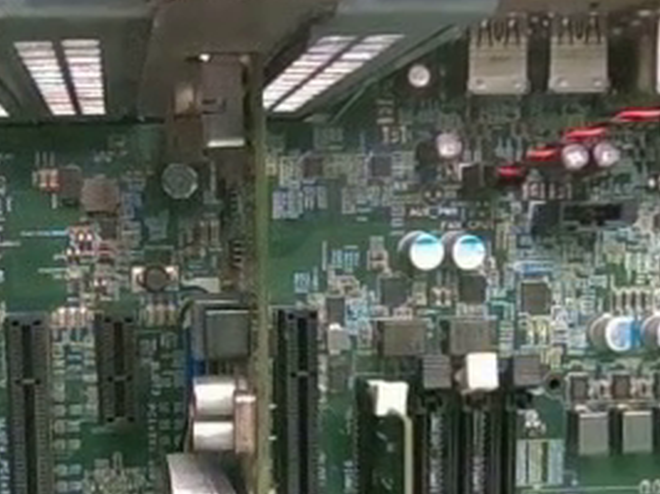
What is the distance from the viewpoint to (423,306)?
0.236 m

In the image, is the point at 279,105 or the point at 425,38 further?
the point at 279,105

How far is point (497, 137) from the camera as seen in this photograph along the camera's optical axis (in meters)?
0.239

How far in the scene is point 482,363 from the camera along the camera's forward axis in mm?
220

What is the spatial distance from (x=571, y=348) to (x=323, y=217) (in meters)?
0.068

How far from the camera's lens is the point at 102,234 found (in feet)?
0.723

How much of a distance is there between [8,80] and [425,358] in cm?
11.0

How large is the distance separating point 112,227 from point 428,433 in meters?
0.088

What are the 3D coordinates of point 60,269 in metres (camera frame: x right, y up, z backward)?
(-0.062, -0.005, -0.218)

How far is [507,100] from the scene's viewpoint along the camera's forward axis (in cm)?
23.7

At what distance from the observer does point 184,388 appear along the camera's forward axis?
0.733 feet

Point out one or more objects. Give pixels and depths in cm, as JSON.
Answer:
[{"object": "motherboard", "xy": [90, 239], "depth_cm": 22.0}]

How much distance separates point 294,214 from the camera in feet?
0.754

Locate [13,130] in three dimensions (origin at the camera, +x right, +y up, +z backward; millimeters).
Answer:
(-72, 27, -216)

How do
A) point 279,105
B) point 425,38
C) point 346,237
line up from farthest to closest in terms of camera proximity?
point 346,237 → point 279,105 → point 425,38

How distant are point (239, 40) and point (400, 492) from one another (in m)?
0.123

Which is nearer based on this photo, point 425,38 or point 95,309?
point 425,38

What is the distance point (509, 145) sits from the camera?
239mm
